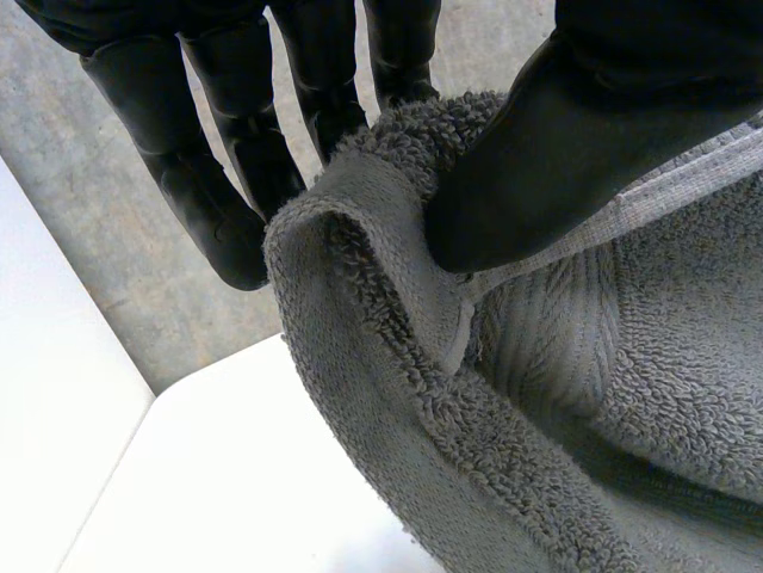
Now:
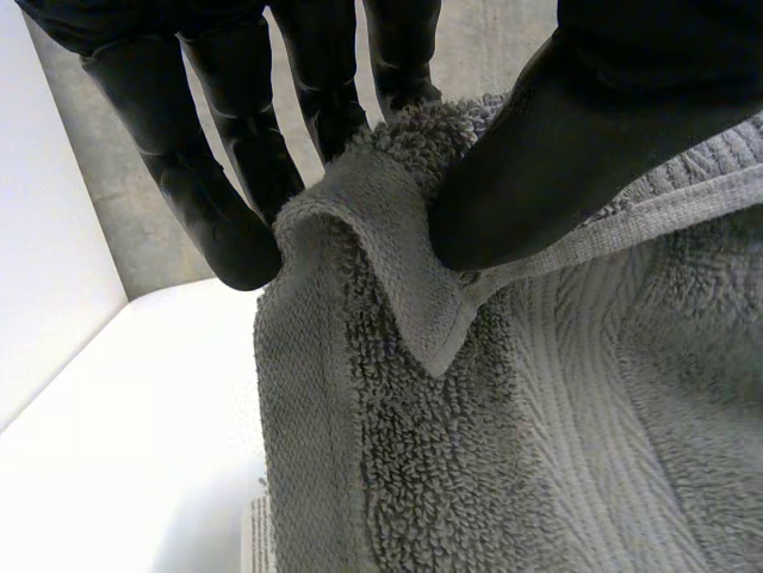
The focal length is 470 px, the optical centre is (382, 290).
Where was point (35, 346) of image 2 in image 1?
[76, 471]
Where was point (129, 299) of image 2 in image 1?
[155, 394]
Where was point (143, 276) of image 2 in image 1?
[164, 368]
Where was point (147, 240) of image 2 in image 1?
[160, 336]
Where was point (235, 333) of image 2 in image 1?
[257, 415]
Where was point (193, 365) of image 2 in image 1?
[223, 458]
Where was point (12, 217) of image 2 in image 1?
[32, 357]
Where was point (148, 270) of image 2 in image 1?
[167, 362]
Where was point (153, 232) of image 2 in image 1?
[164, 327]
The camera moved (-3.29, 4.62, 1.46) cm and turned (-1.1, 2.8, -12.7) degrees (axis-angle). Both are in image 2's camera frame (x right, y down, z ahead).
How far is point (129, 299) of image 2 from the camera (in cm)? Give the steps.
Match in image 1: (155, 394)
Lens distortion: small
With the camera's turn undone = (155, 394) rotated by (1.1, -2.8, 12.7) degrees = (110, 331)
Disparity in y = 331 - 299 = 32 px
Pixels from centre = 331 - 290 = 41 px
Depth = (focal length * move down - pixels from centre * move ahead) / disparity = (470 * 4.62 - 41 * 1.46) / 32 = (2171.4 - 59.86) / 32 = 2111.54 / 32 = 66.0 cm
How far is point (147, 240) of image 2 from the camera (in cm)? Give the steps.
Match in image 1: (160, 336)
Lens distortion: small
With the camera's turn undone = (160, 336) rotated by (1.1, -2.8, 12.7) degrees = (128, 274)
Disparity in y = 274 - 240 = 34 px
Pixels from centre = 274 - 290 = -16 px
Depth = (focal length * move down - pixels from centre * move ahead) / disparity = (470 * 4.62 - (-16) * 1.46) / 34 = (2171.4 - (-23.36)) / 34 = 2194.76 / 34 = 64.6 cm
